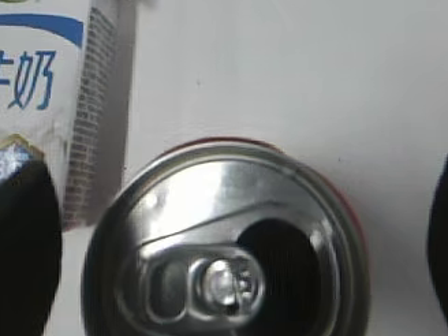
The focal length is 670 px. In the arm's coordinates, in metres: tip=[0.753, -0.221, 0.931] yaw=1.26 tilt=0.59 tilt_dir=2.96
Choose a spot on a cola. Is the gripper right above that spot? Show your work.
Cola: at (226, 290)
Spot straight below the gripper: (249, 213)
Error right in the image: about -0.004 m
Error up in the image: about -0.014 m
Image right, in the arm's axes = (cos(yaw), sin(yaw)) = (cos(1.26), sin(1.26)) = (0.306, 0.952)
Image up, in the arm's axes = (-sin(yaw), cos(yaw)) = (-0.952, 0.306)
Move = error right * image right + error up * image up = -0.004 * (0.306, 0.952) + (-0.014) * (-0.952, 0.306) = (0.012, -0.008) m
Target = tip + move = (0.753, -0.221) + (0.012, -0.008) = (0.765, -0.229) m
Length of the move = sqrt(0.012^2 + (-0.008)^2) = 0.014 m
Lined up (within 0.02 m)? 0.014 < 0.02, so yes
